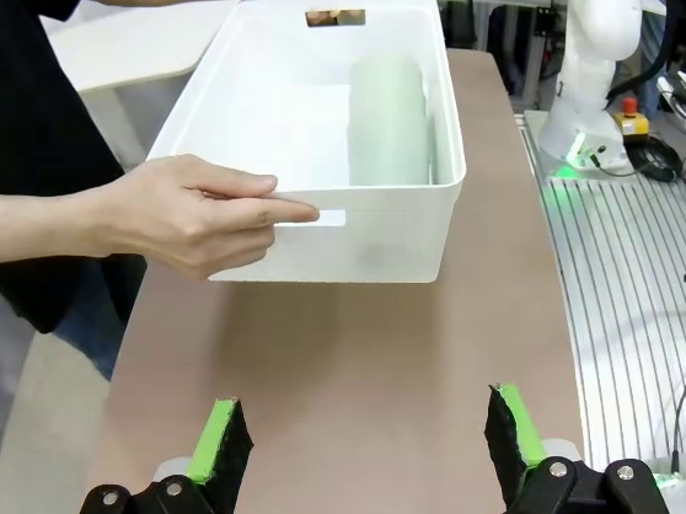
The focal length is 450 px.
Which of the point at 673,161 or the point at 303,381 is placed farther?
the point at 673,161

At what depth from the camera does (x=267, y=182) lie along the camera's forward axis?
31.8cm

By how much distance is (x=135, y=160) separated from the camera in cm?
217.9

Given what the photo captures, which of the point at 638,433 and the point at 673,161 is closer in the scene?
the point at 638,433

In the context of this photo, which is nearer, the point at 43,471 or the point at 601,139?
the point at 601,139

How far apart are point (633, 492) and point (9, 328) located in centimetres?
229.7

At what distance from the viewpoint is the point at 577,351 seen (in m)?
0.656

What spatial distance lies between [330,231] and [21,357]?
1904mm

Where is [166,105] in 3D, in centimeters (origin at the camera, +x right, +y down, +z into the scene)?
(-98.9, -86.4, 228.9)

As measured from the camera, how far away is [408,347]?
1.761 feet

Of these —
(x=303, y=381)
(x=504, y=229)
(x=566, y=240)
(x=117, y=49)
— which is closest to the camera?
(x=303, y=381)

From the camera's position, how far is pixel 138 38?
1.218 m

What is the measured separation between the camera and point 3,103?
41.9 centimetres

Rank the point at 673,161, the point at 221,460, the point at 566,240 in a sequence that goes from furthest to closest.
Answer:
1. the point at 673,161
2. the point at 566,240
3. the point at 221,460

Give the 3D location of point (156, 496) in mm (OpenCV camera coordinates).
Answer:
(-43, 56, 88)

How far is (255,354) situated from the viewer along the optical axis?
0.544 m

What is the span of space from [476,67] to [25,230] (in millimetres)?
932

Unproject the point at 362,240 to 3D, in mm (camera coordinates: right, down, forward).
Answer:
(16, -14, 368)

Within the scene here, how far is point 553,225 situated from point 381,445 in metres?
0.580

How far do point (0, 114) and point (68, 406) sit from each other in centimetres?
140.9

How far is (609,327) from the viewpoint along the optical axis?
67.4cm

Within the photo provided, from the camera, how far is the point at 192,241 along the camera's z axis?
294 millimetres

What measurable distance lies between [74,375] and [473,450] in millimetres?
1628
